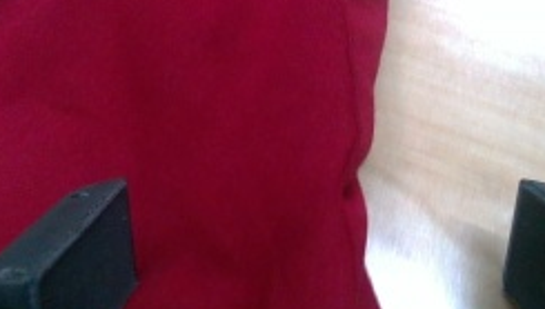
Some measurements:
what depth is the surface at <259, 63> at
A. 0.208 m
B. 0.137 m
B.
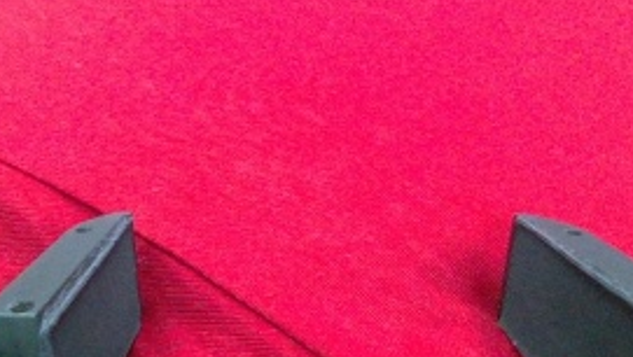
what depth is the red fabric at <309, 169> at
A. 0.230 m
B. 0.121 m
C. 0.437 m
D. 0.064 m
B.
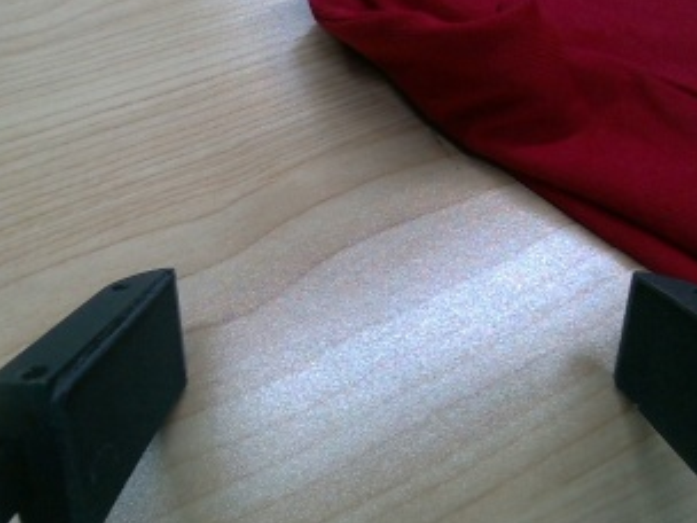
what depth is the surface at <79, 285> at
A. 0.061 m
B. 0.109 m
B.
